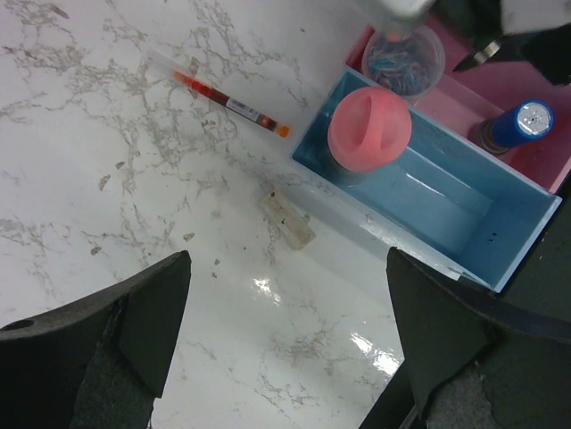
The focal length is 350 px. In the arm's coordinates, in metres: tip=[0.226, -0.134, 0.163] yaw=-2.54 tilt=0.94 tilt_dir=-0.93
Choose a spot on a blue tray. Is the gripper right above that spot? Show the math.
Blue tray: at (447, 191)
Where the gripper would land: (298, 247)
Gap right in the image ≈ 0.129 m
Gap up in the image ≈ 0.048 m
Image right, in the arm's axes = (cos(yaw), sin(yaw)) = (cos(-2.54), sin(-2.54)) = (-0.824, -0.566)
Image up, in the arm's axes = (-sin(yaw), cos(yaw)) = (0.566, -0.824)
Move = gap right × image right + gap up × image up = 0.129 × (-0.824, -0.566) + 0.048 × (0.566, -0.824) = (-0.079, -0.113) m
Goal = tip + move = (0.226, -0.134) + (-0.079, -0.113) = (0.147, -0.247) m
Distance to move = √((-0.079)² + (-0.113)²) = 0.138 m
Lined up (within 0.02 m)? 0.138 ≥ 0.02, so no
